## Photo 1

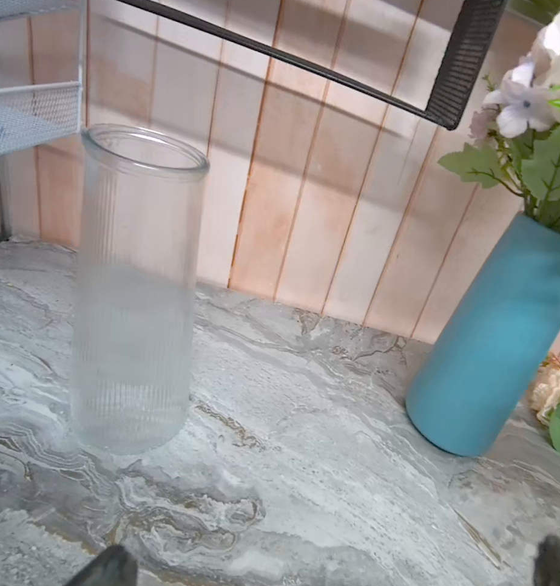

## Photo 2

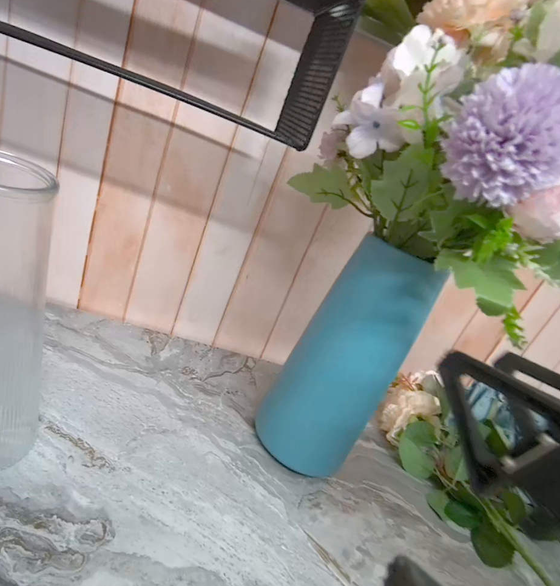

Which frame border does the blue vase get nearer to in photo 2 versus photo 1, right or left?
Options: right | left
left
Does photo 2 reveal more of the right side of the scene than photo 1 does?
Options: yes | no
yes
